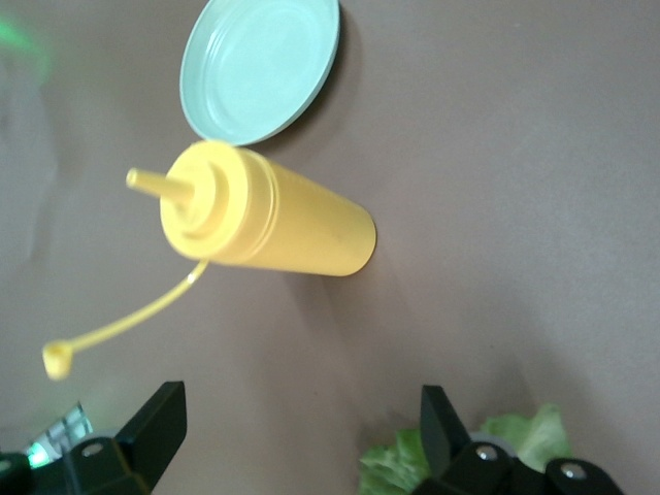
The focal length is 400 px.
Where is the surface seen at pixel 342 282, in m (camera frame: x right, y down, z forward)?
(0.009, 0.028, 0.340)

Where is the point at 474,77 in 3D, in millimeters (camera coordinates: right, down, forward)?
(110, -133, 307)

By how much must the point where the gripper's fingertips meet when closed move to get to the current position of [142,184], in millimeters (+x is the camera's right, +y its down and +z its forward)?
(-71, -88, 8)

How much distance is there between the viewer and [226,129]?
41.7 centimetres

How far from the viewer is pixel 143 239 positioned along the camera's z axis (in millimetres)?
477

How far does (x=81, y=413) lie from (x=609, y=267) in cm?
57.8

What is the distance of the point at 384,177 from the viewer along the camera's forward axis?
334 millimetres

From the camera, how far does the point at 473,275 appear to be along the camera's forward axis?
11.37 inches

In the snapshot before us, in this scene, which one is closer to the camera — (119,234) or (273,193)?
(273,193)

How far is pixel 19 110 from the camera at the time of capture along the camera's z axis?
2.248 feet

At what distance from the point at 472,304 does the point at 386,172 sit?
0.417ft

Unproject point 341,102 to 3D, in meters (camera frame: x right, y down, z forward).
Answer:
(0.008, -0.134, 0.364)

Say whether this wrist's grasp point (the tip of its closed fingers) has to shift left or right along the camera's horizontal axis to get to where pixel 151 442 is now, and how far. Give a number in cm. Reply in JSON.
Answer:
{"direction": "left", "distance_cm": 4.5}

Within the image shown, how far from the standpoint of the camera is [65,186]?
58.0 cm

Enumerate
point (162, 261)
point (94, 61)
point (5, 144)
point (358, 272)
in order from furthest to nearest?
point (5, 144)
point (94, 61)
point (162, 261)
point (358, 272)

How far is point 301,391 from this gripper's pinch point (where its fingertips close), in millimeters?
193

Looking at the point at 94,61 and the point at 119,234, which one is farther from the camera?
the point at 94,61

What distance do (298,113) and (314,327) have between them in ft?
0.630

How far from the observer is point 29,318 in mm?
581

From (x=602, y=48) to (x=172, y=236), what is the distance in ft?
0.987

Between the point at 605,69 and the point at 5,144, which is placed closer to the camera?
the point at 605,69

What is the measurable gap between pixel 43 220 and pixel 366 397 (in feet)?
1.854

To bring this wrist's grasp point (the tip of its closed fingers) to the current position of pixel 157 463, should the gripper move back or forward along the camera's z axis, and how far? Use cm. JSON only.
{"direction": "back", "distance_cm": 3.8}

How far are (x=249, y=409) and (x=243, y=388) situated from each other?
20mm

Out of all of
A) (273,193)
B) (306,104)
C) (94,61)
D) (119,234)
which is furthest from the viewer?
(94,61)

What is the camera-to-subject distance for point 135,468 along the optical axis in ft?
0.370

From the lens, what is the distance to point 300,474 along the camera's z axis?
33.6 cm
